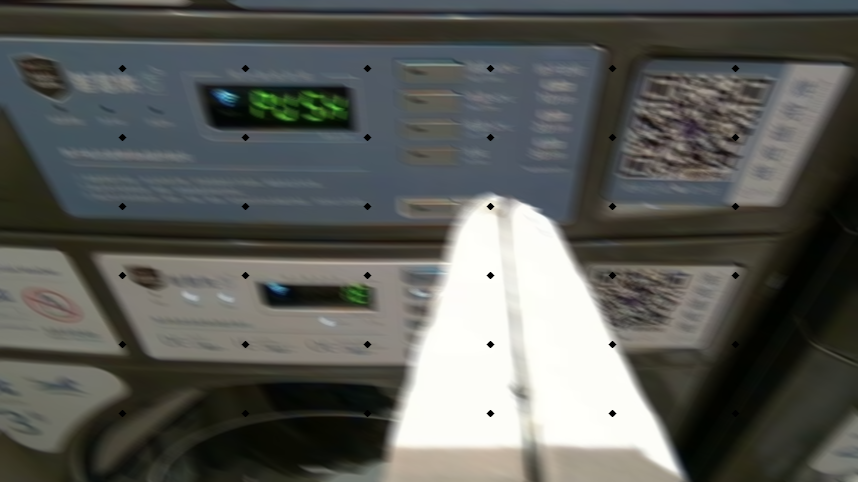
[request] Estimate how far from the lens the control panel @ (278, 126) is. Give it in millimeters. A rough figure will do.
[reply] 282 mm
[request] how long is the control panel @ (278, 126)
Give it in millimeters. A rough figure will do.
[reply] 281 mm
